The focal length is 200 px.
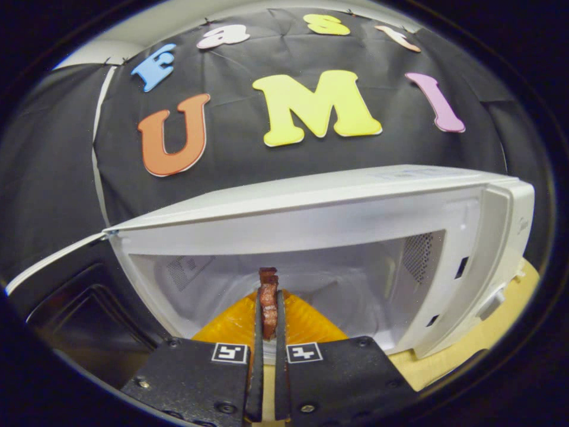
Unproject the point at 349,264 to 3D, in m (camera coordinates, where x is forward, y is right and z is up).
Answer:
(0.345, 0.129, -0.112)

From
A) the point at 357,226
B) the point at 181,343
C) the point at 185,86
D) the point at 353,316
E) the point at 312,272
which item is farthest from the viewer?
the point at 185,86

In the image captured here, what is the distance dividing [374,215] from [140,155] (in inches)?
29.23

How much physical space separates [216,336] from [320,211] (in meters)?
0.10

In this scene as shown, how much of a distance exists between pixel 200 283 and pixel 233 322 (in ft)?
0.70

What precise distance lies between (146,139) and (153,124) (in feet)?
0.23

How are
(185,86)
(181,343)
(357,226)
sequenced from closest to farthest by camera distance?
1. (181,343)
2. (357,226)
3. (185,86)

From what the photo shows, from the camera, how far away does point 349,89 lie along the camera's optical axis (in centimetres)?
46.0

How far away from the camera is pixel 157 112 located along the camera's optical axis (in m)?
0.49

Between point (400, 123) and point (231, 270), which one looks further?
point (400, 123)

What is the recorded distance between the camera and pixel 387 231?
104 millimetres

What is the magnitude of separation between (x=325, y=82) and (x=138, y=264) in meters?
0.69

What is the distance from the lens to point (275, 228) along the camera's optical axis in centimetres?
11.2

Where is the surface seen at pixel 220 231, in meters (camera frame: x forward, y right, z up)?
(0.116, -0.041, -0.013)

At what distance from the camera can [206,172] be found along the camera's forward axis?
0.54m

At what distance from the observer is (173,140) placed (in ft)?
1.70

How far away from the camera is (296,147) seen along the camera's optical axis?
0.51 metres

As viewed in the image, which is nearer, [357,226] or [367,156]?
[357,226]

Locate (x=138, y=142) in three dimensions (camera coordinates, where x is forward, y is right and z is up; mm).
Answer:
(498, -525, 308)

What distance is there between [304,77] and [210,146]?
16.00 inches

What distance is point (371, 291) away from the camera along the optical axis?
264mm

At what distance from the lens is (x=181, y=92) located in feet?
1.55
